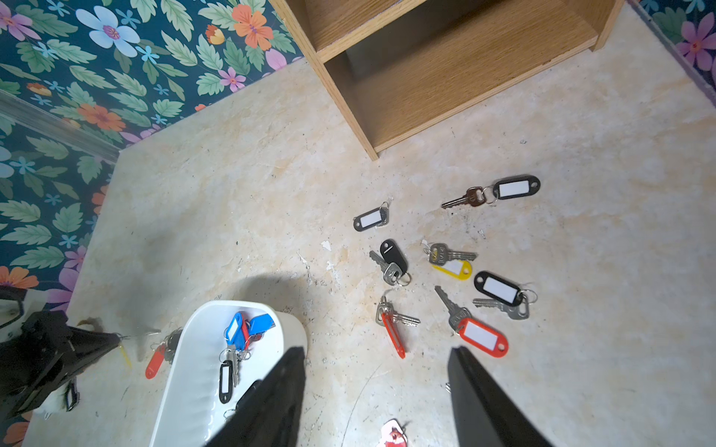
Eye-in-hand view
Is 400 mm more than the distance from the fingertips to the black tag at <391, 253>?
Yes

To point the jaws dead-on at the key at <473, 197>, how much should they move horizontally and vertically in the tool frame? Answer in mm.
Right: 126 mm / down: 29 mm

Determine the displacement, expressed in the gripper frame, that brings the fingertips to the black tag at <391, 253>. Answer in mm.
Right: 27 mm / down: 93 mm / forward: 206 mm

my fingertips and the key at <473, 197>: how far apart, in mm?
259 mm

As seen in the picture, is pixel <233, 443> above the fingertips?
No

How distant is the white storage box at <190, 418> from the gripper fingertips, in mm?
365 mm

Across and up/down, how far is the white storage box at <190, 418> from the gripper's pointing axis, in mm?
Left: 227 mm / down: 263 mm

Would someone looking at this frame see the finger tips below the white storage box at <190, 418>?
No

